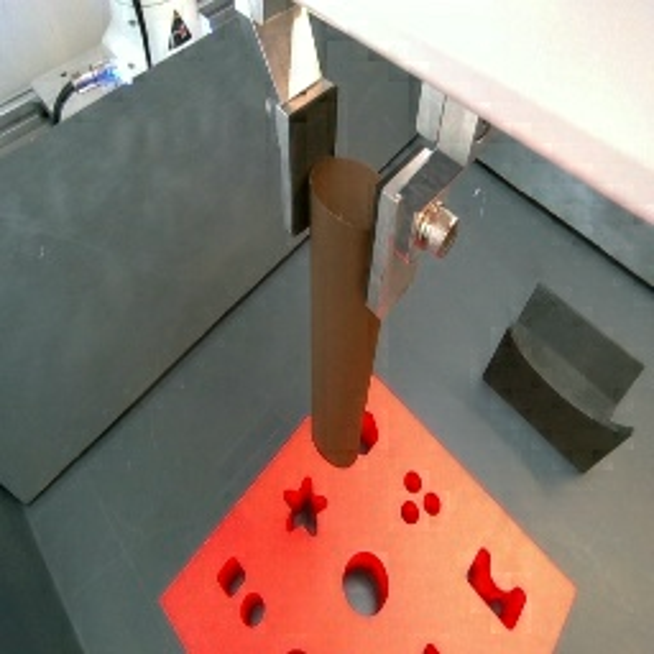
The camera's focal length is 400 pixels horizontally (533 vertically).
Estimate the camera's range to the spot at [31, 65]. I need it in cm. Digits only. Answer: 67.4
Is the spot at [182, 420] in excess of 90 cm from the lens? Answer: no
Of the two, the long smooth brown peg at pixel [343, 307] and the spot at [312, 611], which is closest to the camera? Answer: long smooth brown peg at pixel [343, 307]
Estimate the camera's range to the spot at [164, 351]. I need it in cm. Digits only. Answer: 43.2
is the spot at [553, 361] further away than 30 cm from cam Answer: yes
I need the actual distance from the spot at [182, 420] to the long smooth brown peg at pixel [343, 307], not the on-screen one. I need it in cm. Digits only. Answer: 30.5
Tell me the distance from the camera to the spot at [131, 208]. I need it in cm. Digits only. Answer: 40.3
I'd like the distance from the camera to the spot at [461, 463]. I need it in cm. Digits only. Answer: 39.9
